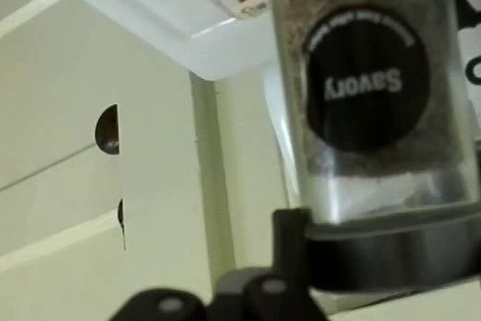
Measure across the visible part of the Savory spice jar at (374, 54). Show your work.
Physical size ≈ 4.0 cm
Edges: (281, 68), (456, 42)
Size in pixels = √((456 - 281)² + (68 - 42)²) = 177 px
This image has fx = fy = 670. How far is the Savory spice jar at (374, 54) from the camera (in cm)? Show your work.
Distance from the camera = focal length × physical size / size in pixels = 670 × 4.0 / 177 = 15.1 cm
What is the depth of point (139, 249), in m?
0.582
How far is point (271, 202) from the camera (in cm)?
54.0
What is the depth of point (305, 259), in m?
0.140
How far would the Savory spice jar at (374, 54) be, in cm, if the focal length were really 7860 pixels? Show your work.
Distance from the camera = focal length × physical size / size in pixels = 7860 × 4.0 / 177 = 177.6 cm
